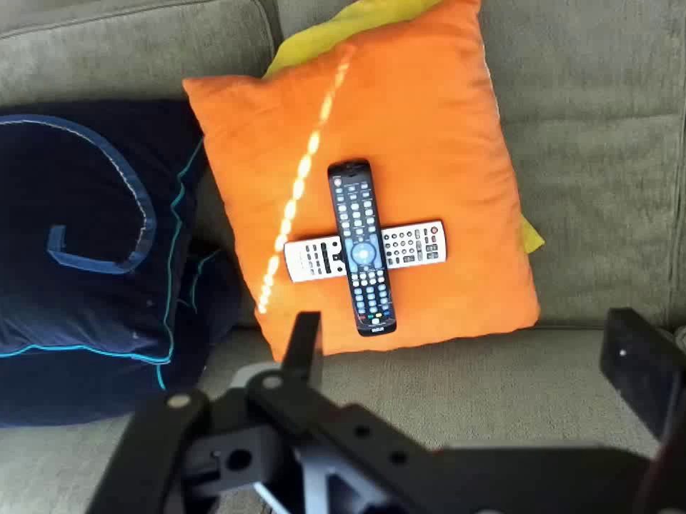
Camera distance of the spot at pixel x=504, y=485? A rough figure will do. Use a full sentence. In this image, the depth of the spot at pixel x=504, y=485 is roughly 0.08 meters.
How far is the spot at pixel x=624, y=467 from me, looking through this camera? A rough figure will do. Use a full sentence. The spot at pixel x=624, y=467 appears at a camera distance of 0.09 meters.
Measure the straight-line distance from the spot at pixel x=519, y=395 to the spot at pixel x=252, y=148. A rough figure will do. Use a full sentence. The straight-line distance between the spot at pixel x=519, y=395 and the spot at pixel x=252, y=148 is 0.46 meters.
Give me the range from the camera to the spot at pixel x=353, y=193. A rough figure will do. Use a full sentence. The depth of the spot at pixel x=353, y=193 is 0.57 meters.
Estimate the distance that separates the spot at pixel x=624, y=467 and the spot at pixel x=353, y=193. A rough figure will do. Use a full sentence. The spot at pixel x=624, y=467 and the spot at pixel x=353, y=193 sit about 0.50 meters from each other.
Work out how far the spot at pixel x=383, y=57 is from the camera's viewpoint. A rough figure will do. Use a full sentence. The camera depth at the spot at pixel x=383, y=57 is 0.56 meters.
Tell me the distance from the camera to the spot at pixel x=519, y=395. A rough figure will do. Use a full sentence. The distance from the camera to the spot at pixel x=519, y=395 is 0.68 meters.
